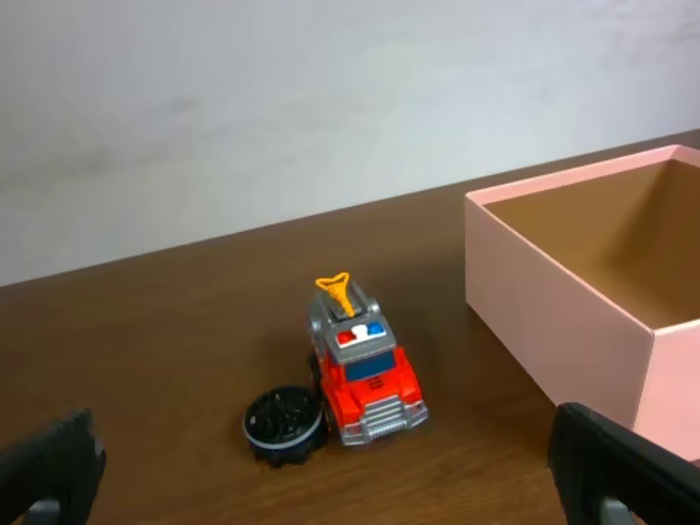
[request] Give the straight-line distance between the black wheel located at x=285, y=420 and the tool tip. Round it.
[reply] 22 cm
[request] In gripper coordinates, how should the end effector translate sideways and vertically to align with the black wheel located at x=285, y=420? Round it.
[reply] left 3 cm, then down 15 cm
